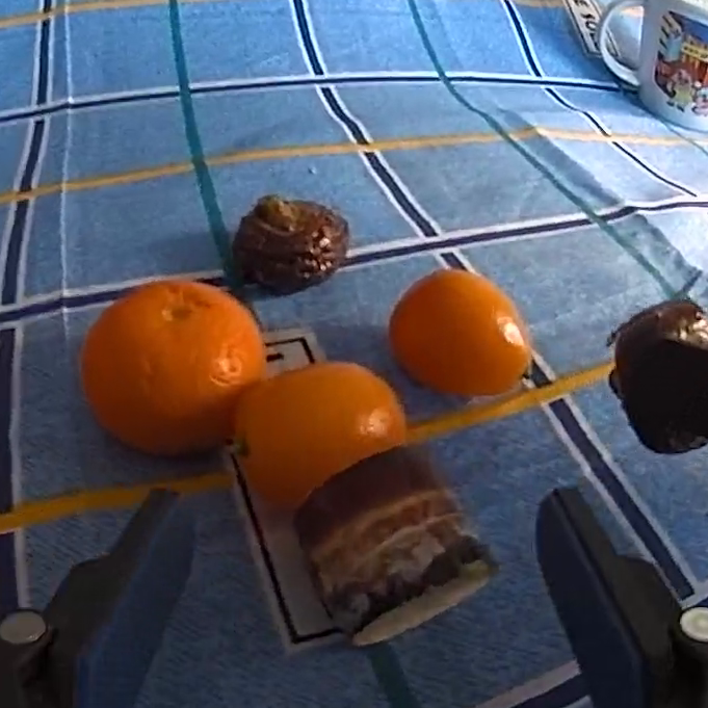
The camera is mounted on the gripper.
Query: I'm curious, is the dark brown fruit at 292,242 narrower than 7 cm?
Result: Yes.
Query: To reach the mug at 697,50, which way would the dark brown fruit at 292,242 need to slide across the image, right or left?
Result: Right.
Query: Suppose the dark brown fruit at 292,242 doesn't move. Would the mug at 697,50 have to travel farther from the camera or closer to the camera to reach it?
Result: Closer.
Query: The direction from the dark brown fruit at 292,242 to the mug at 697,50 in the image: down or up?
Result: Up.
